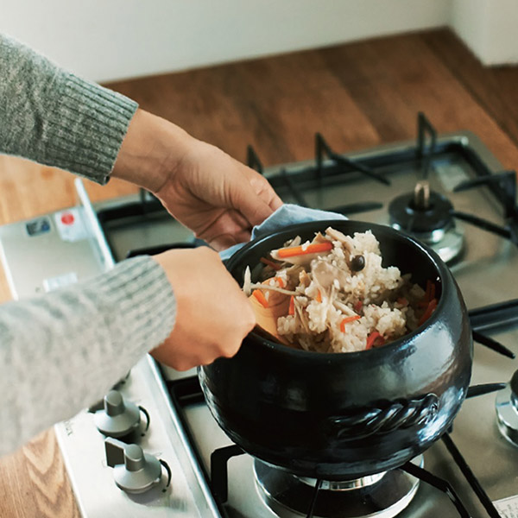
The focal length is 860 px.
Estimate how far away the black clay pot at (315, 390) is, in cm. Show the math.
Edges: (198, 369), (472, 369)
Physical size ≈ 22.0 cm
Size in the image = 472 - 198 = 274 px
Distance = focal length * physical size / size in the image = 860 * 22.0 / 274 = 69.1 cm
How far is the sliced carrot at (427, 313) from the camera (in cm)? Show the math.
Edges: (435, 299), (420, 325)
Physical size ≈ 2.6 cm
Size in the image = sqrt((435 - 420)^2 + (325 - 299)^2) = 30 px
Distance = focal length * physical size / size in the image = 860 * 2.6 / 30 = 74.5 cm
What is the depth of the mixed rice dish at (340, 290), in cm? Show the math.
Edges: (243, 290), (435, 290)
Physical size ≈ 17.2 cm
Size in the image = 435 - 243 = 192 px
Distance = focal length * physical size / size in the image = 860 * 17.2 / 192 = 77.0 cm
